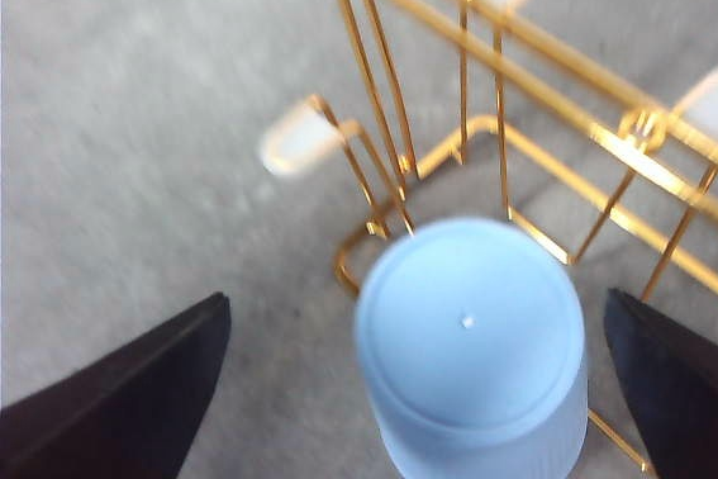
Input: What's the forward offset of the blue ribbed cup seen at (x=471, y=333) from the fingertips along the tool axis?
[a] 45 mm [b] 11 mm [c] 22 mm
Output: b
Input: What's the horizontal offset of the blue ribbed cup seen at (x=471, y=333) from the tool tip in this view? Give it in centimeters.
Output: 1.3 cm to the right
